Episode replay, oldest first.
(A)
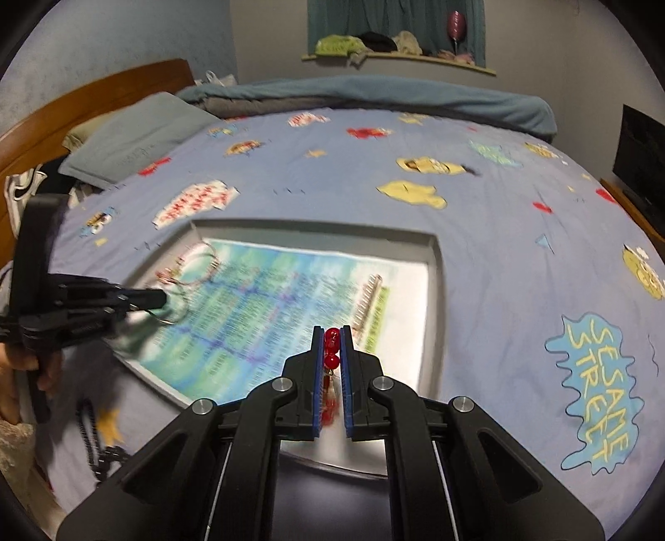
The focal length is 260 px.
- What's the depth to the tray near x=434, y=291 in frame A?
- Maybe 7.1 in.
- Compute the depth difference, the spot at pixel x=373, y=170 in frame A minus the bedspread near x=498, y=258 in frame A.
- Looks like 7.3 in.
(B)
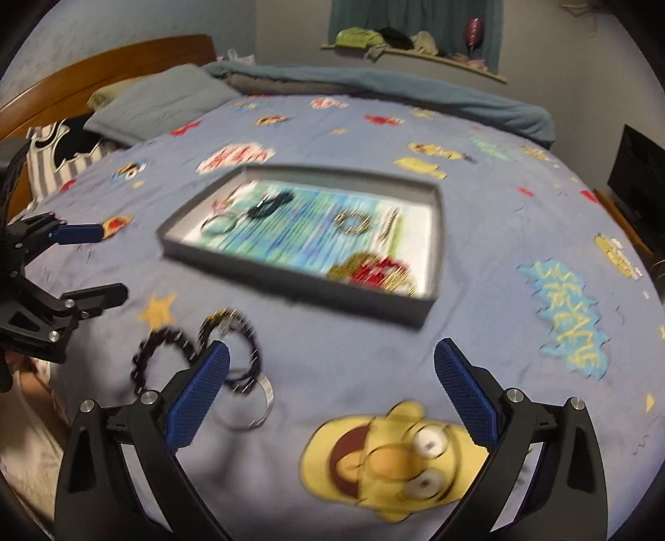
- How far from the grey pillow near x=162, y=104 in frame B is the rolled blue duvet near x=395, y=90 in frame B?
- I get 38.9 in.
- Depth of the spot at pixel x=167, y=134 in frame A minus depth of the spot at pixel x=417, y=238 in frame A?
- 21.2 in more distance.
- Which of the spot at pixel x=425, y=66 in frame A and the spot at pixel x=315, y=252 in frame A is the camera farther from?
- I'd go with the spot at pixel x=425, y=66 in frame A.
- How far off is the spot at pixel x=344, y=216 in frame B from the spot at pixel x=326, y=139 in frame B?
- About 12.7 in.
